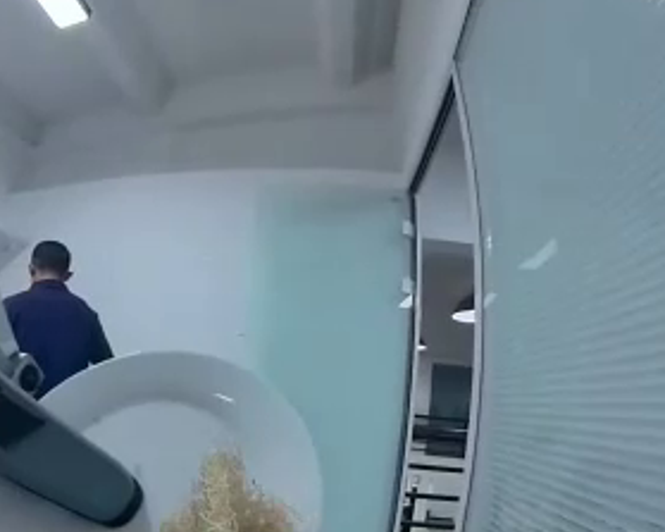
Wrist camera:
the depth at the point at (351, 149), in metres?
~2.52 m.
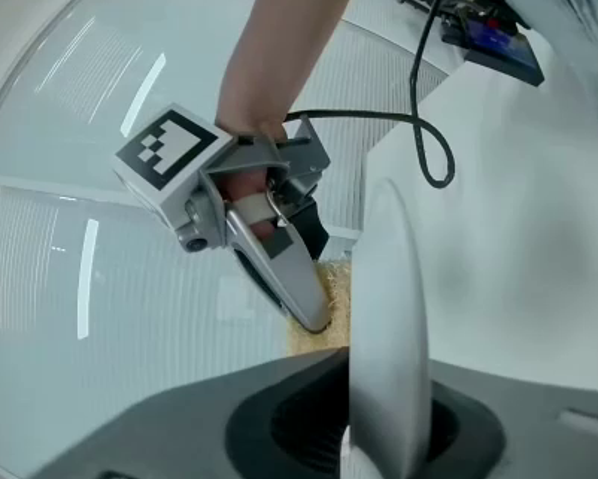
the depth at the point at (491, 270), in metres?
~0.24 m.
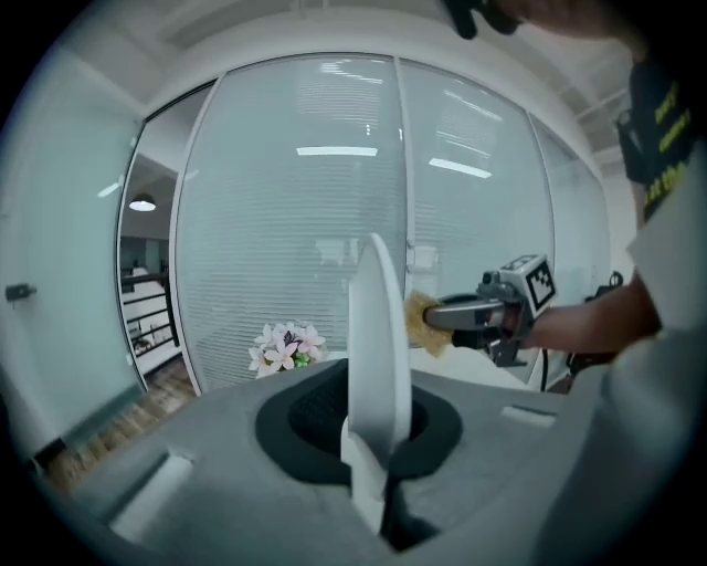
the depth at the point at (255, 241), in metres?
~0.61 m.
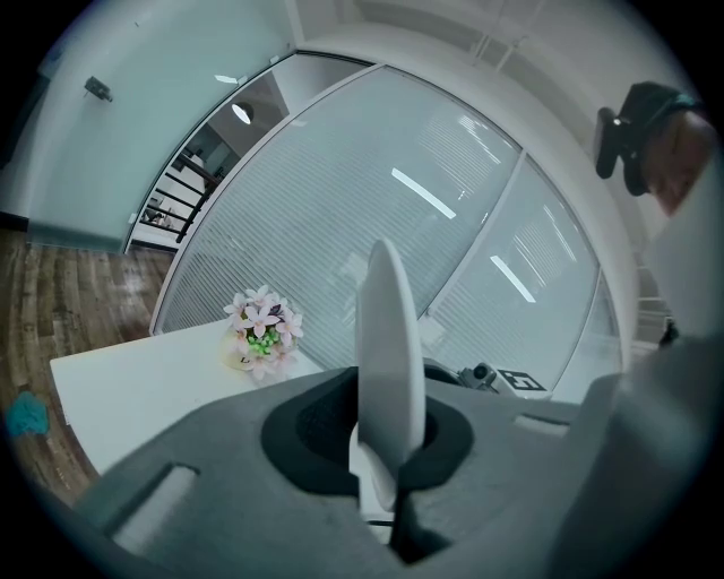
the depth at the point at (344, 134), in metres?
~0.65 m.
